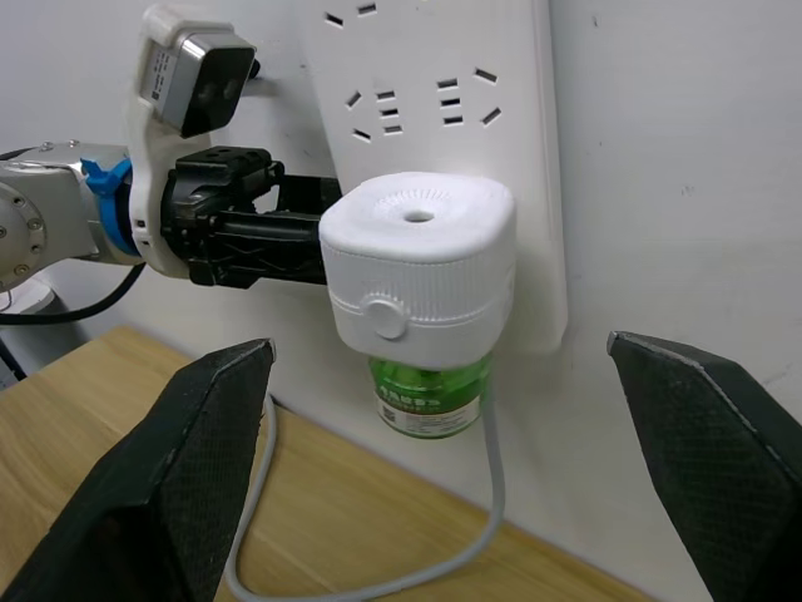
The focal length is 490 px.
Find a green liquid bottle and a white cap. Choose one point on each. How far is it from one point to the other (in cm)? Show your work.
Green liquid bottle: pixel (427, 404), depth ~ 16.7 cm
White cap: pixel (419, 245), depth ~ 13.1 cm
Gap across the image ~ 5.0 cm
Depth gap = 16.7 - 13.1 = 3.6 cm
Straight-line distance = sqrt(gap across the image**2 + depth gap**2) = sqrt(5.0**2 + 3.6**2) = 6.2 cm
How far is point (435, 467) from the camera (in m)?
0.37
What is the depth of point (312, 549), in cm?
35.2
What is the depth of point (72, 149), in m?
0.25
